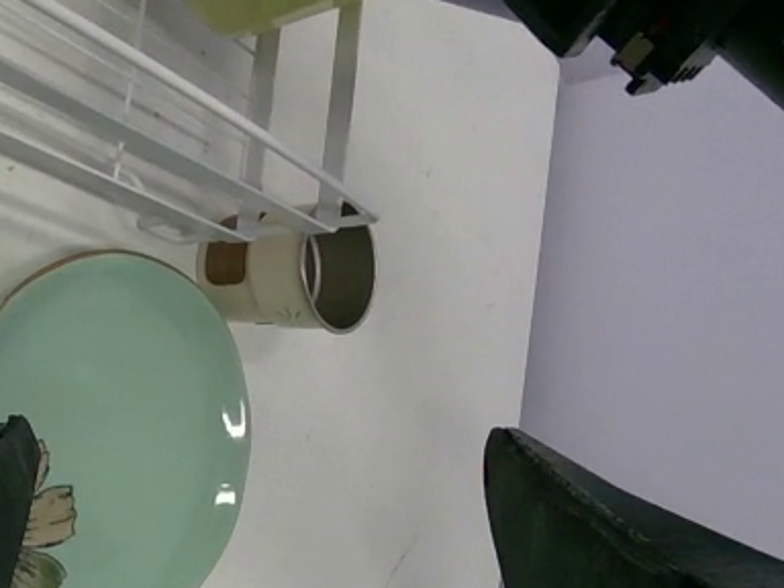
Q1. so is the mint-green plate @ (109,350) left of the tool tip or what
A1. yes

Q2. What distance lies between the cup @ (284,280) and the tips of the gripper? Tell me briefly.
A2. About 29.5 cm straight-line.

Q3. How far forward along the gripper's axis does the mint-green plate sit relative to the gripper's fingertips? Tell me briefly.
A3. 18.0 cm more.

